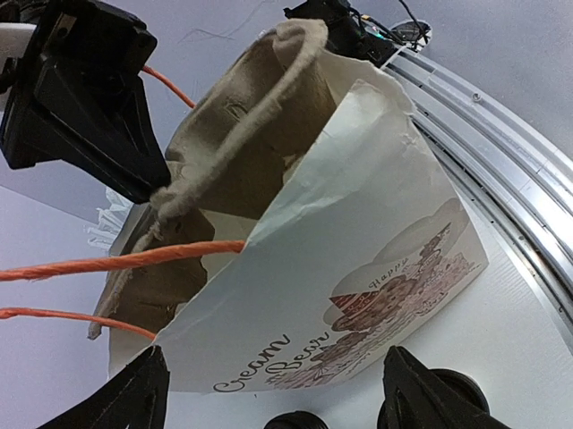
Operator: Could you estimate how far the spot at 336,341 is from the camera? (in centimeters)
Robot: approx. 19.9 centimeters
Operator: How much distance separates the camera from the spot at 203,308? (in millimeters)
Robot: approx. 117 millimeters
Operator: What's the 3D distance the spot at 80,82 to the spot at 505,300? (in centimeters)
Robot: approx. 36.5 centimeters
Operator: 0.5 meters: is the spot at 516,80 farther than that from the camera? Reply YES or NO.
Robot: NO
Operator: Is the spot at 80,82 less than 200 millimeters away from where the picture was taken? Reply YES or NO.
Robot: YES
